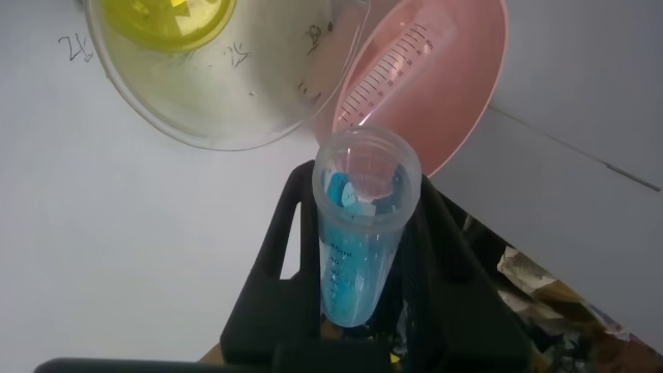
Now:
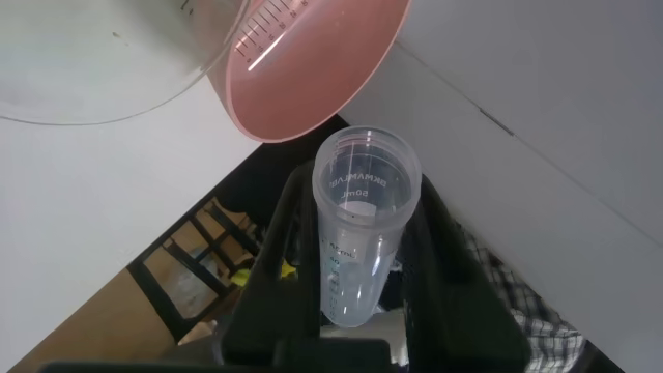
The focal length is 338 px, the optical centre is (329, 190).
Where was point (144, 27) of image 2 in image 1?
[269, 102]
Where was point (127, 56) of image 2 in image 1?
[255, 126]
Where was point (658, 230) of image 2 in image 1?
out of view
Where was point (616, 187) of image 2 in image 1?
out of view
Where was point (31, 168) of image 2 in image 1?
[177, 219]
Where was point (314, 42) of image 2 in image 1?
[410, 108]
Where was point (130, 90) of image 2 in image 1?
[254, 155]
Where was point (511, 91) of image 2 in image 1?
[640, 137]
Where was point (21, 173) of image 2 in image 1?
[170, 223]
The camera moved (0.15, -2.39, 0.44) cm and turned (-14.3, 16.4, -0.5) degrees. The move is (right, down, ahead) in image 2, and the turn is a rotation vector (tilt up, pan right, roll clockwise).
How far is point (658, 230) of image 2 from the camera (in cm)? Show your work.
Match in image 1: out of view, so can't triangulate
Estimated depth ≈ 30.3 cm
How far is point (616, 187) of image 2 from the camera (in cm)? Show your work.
Match in image 1: out of view, so can't triangulate
Estimated depth ≈ 30.2 cm
